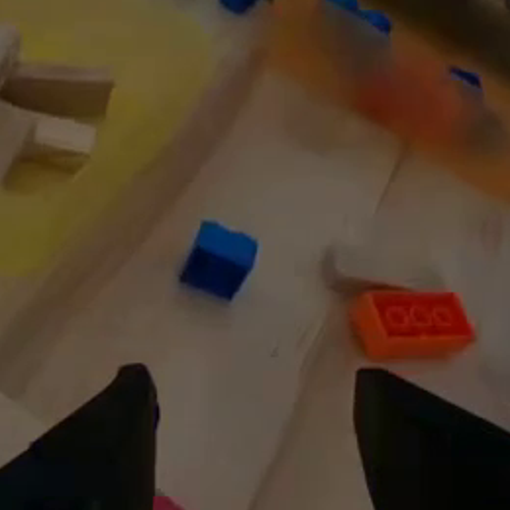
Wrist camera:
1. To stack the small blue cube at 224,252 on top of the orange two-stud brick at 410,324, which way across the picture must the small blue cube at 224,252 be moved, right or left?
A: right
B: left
A: right
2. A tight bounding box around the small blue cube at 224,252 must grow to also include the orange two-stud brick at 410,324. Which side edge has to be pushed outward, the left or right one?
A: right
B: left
A: right
